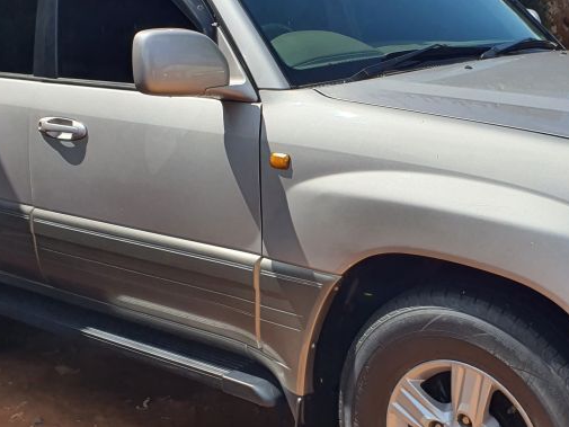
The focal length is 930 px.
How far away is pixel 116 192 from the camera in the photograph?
3270 mm

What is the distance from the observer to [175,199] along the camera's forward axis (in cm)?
308

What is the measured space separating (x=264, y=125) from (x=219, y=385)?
0.88 metres

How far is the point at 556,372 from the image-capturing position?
7.47ft

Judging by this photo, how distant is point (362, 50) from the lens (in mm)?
3165

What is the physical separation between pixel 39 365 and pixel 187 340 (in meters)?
1.53

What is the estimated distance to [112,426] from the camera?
3827mm

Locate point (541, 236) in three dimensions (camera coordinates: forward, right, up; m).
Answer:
(2.22, 0.62, -0.05)

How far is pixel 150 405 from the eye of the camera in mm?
3998

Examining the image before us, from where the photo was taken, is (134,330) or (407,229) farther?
(134,330)

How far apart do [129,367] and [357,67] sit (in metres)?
2.07

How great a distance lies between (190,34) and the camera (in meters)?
2.80

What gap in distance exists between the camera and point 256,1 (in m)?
3.08

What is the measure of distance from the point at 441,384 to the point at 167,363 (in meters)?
1.05

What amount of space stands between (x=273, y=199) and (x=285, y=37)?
0.59m

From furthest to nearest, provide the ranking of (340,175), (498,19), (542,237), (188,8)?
1. (498,19)
2. (188,8)
3. (340,175)
4. (542,237)

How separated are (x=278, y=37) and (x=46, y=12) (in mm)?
1086

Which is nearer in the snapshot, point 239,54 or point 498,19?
point 239,54

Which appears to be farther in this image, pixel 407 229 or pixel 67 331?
pixel 67 331

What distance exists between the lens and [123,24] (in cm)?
341

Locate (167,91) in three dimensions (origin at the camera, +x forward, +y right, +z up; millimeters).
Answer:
(2790, -345, 360)

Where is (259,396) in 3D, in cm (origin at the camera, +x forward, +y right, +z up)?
(294, -8, -57)

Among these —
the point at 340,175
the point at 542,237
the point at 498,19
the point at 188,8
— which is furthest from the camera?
the point at 498,19
